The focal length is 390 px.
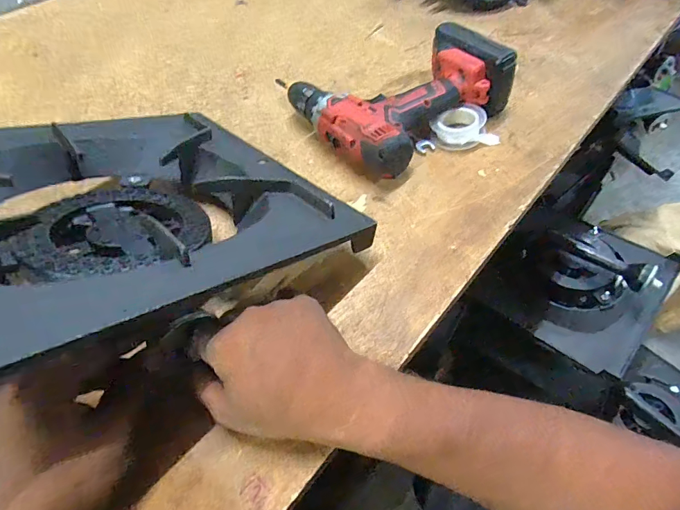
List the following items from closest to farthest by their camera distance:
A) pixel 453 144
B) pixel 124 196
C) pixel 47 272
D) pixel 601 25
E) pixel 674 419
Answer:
pixel 47 272
pixel 124 196
pixel 453 144
pixel 601 25
pixel 674 419

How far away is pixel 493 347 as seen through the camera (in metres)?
0.826

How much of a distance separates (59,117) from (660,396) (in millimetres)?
1109

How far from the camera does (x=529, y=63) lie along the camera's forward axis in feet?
1.663

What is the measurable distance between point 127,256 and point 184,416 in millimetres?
124

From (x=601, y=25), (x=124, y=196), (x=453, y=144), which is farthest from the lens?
(x=601, y=25)

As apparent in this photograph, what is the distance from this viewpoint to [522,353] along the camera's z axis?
80.7 cm

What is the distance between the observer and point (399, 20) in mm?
622

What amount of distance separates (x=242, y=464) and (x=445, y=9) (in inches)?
27.05

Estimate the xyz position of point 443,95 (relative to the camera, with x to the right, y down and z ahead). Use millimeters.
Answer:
(115, -174, 420)

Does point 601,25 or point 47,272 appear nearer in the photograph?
point 47,272

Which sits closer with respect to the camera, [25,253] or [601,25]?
[25,253]

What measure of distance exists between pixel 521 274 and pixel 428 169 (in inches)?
14.19

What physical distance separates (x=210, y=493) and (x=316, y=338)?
12.0cm

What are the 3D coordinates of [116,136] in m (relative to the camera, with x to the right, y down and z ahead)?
(-0.216, -0.116, 0.412)

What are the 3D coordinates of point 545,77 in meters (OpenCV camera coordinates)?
(0.270, -0.232, 0.489)

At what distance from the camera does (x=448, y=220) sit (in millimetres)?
372

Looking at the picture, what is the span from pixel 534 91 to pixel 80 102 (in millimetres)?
594

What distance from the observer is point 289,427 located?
242mm

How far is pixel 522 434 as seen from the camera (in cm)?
23.9

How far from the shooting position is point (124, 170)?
0.405m

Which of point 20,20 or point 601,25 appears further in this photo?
point 20,20

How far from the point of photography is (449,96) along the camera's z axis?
1.391 ft
